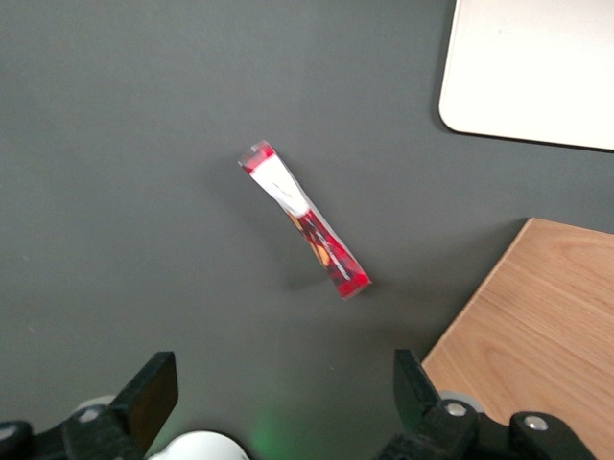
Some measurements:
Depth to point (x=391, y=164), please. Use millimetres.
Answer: Roughly 526 millimetres from the viewpoint.
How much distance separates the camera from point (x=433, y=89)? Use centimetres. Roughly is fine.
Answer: It's 51 centimetres away.
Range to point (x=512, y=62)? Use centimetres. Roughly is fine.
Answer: It's roughly 50 centimetres from the lens.
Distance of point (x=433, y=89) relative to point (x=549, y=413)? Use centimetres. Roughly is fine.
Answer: Best guess: 40 centimetres.
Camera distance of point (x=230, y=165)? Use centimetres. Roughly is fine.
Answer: About 52 centimetres.
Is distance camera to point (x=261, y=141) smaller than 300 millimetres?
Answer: No.
